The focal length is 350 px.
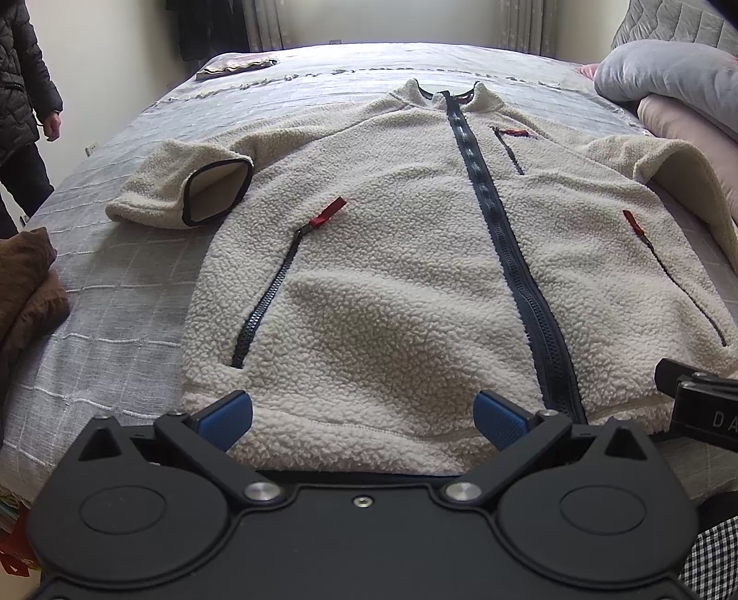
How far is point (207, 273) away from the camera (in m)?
0.252

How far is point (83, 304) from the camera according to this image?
11.66 inches

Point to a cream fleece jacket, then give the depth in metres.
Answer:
(392, 259), 0.278 metres

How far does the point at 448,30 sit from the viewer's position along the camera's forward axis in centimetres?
174.5

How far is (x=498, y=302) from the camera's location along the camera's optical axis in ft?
0.774

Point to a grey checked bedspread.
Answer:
[129, 296]

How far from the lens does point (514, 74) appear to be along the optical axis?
79.2cm

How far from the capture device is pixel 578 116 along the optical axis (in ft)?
1.892

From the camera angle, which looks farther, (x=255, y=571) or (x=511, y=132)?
(x=511, y=132)

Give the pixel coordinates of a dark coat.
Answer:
[23, 93]

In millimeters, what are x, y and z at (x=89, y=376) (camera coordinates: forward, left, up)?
(240, 252, -60)

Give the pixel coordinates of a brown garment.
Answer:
(28, 286)

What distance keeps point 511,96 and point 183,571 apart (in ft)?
2.939

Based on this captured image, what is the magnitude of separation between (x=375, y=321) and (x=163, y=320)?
0.647 ft

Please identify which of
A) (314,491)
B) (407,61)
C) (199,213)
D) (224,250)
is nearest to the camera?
(314,491)

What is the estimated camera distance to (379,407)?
20.3 centimetres

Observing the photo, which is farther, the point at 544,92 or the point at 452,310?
the point at 544,92

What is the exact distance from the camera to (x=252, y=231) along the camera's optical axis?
0.992 ft

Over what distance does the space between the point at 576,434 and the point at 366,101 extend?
60.8 centimetres

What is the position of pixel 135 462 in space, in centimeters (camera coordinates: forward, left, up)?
(6.0, 5.1, -3.4)

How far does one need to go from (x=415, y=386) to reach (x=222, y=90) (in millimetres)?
1015
